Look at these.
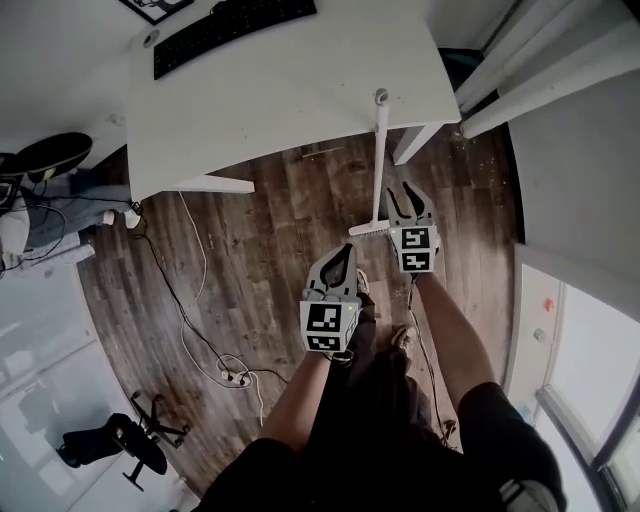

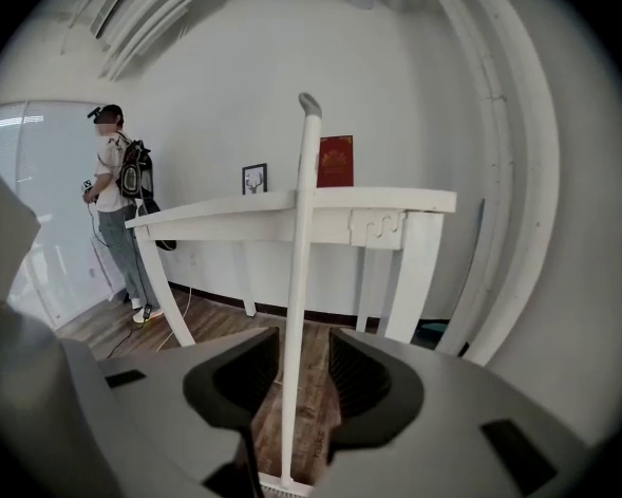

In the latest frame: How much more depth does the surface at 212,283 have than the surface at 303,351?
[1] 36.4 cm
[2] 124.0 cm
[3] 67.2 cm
[1]
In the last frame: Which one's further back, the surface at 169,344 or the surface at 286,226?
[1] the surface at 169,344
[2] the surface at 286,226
[1]
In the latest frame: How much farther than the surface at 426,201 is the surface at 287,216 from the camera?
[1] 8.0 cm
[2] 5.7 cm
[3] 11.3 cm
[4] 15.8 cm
[2]
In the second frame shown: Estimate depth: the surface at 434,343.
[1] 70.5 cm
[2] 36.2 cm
[1]
